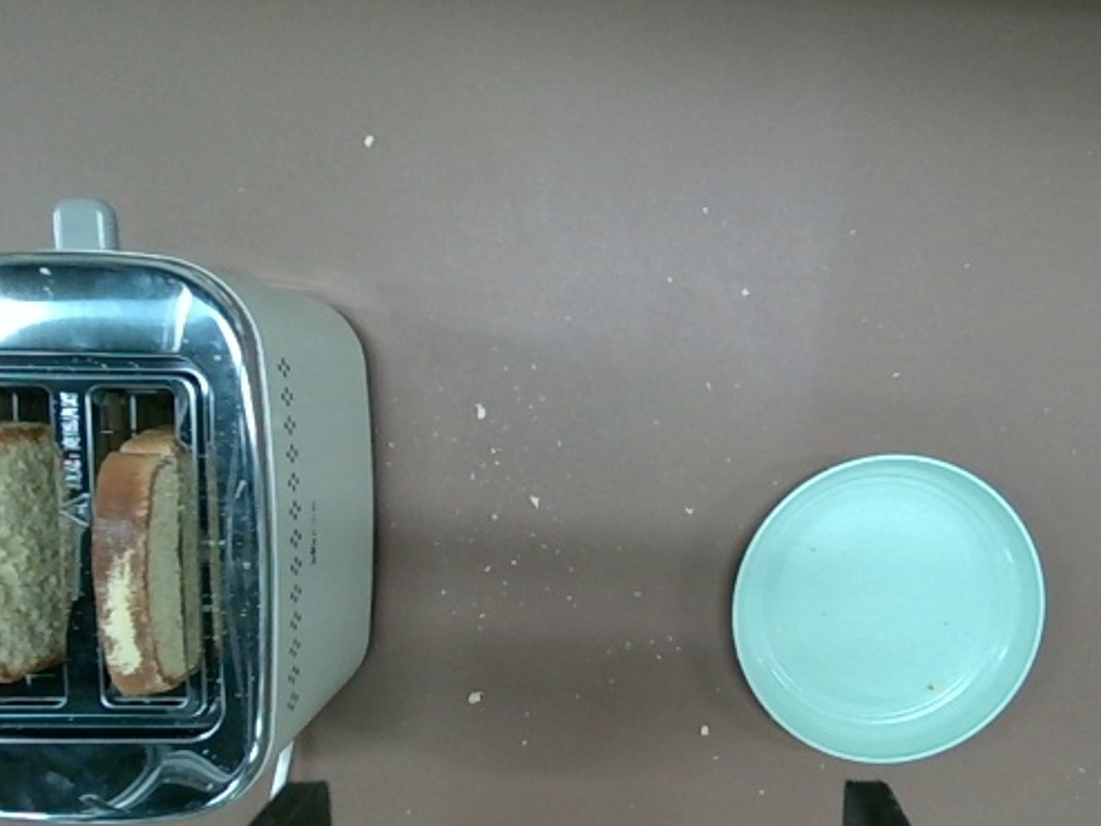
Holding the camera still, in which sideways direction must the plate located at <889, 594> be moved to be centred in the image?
left

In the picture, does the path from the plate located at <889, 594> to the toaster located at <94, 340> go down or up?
up

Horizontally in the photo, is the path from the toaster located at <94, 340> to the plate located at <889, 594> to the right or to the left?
right

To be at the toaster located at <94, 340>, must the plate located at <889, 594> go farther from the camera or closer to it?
closer

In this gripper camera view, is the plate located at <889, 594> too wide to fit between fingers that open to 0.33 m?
no

